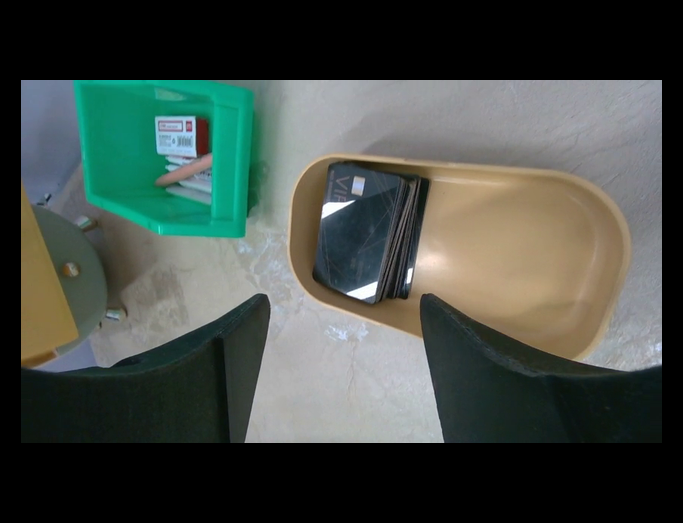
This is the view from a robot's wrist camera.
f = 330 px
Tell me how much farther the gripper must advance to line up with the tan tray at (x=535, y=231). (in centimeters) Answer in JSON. {"value_cm": 5.0}
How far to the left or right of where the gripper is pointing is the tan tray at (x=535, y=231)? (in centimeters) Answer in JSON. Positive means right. {"right_cm": 10.8}
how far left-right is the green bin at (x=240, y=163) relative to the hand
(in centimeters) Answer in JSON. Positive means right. {"right_cm": -8.5}
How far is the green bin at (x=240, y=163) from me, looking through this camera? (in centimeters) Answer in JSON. {"value_cm": 26.6}
